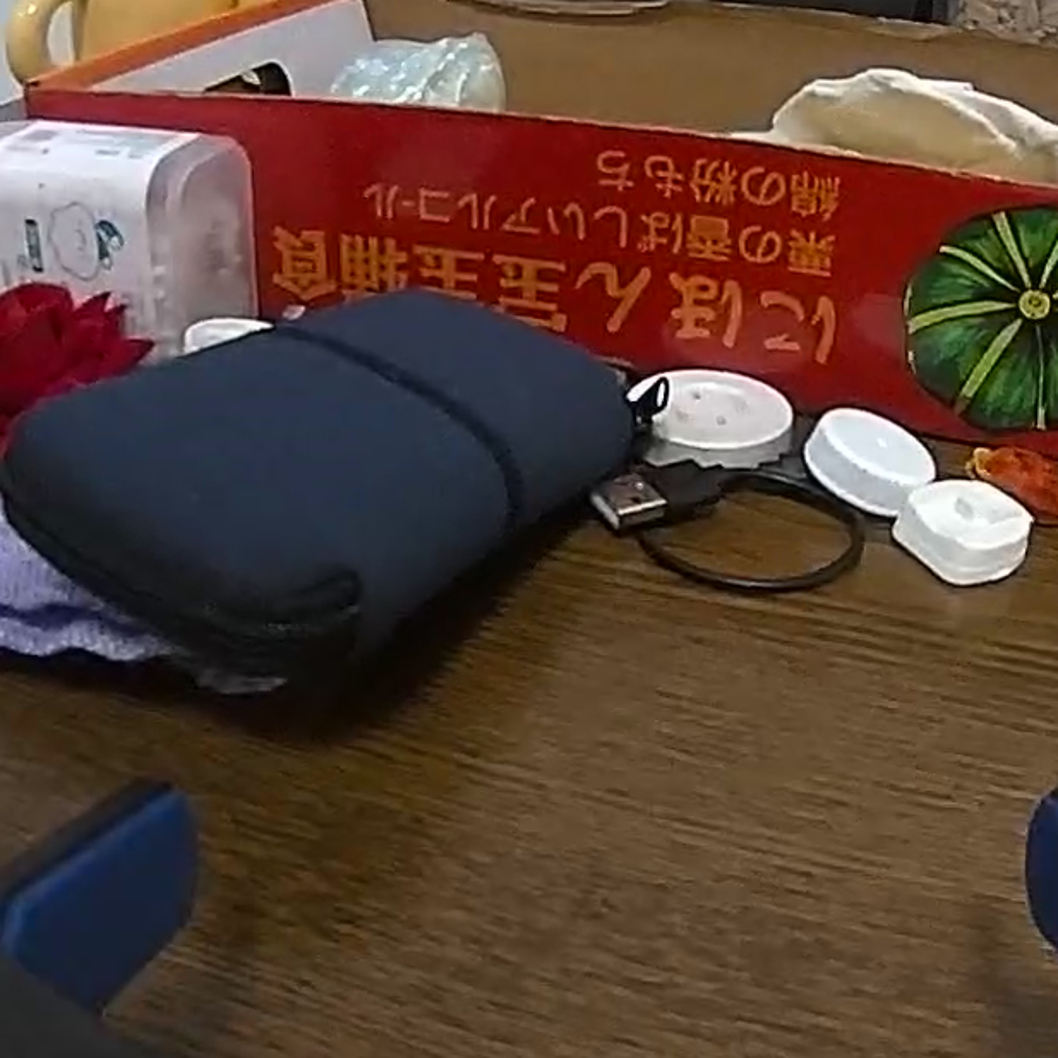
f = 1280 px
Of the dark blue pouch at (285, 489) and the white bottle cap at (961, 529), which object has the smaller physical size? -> The white bottle cap.
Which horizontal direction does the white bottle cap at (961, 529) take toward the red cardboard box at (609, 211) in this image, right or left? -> Left.
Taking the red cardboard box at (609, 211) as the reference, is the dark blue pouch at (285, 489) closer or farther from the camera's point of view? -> Closer.
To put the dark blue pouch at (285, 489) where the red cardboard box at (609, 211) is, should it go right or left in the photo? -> Right.
